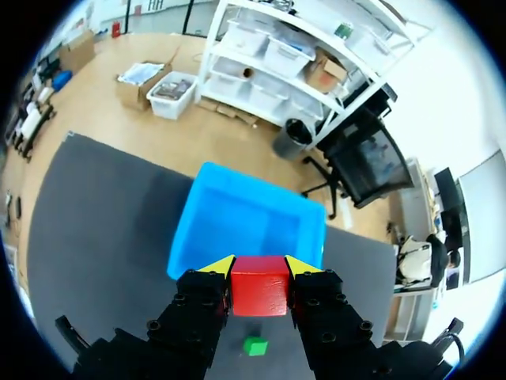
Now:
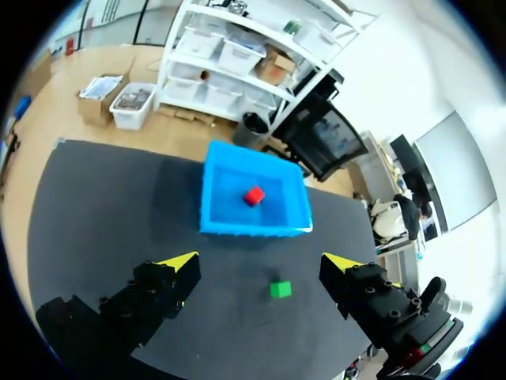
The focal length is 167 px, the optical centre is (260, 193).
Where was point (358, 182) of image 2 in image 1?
[396, 211]
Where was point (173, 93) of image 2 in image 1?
[215, 88]
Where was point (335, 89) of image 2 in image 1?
[387, 107]
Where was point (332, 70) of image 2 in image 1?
[385, 84]
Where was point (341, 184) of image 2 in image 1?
[378, 211]
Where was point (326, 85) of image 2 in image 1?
[378, 100]
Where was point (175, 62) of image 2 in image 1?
[219, 57]
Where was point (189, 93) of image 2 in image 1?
[232, 89]
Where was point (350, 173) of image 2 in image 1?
[390, 201]
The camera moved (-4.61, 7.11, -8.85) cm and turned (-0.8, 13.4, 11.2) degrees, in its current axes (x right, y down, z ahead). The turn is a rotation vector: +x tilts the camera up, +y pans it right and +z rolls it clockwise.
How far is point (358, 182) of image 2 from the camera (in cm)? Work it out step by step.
In image 1: (396, 211)
Lens distortion: too large to triangulate
Depth ≈ 263.2 cm
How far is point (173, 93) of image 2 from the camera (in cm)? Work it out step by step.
In image 1: (215, 88)
Lens distortion: too large to triangulate
Depth ≈ 103.4 cm
